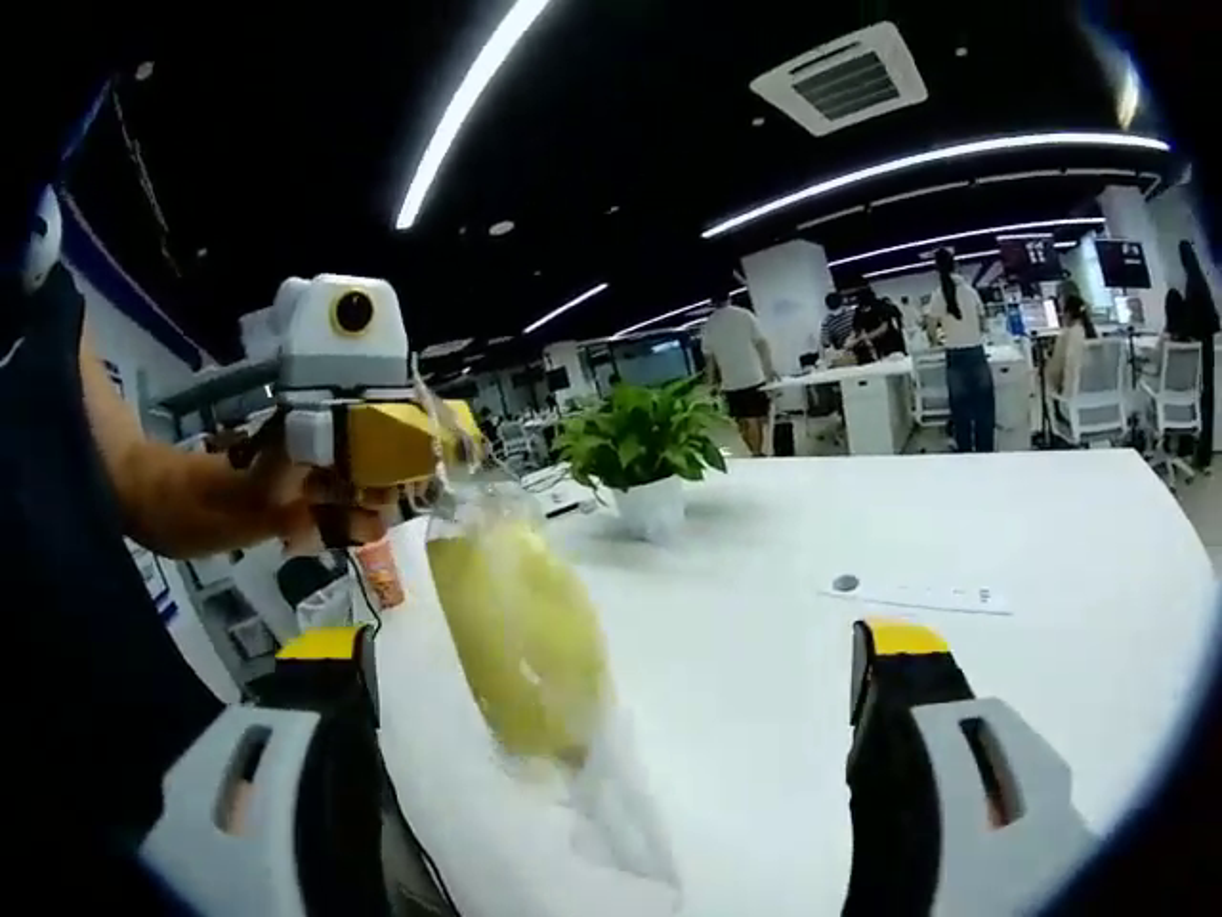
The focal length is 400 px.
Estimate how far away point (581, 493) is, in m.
1.36
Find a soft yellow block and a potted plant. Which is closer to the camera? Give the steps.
Soft yellow block: pixel (516, 640), depth ≈ 9.1 cm
Potted plant: pixel (640, 447), depth ≈ 76.2 cm
Depths: 9.1 < 76.2
Answer: soft yellow block
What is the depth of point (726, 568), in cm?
63.0
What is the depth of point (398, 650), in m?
0.57
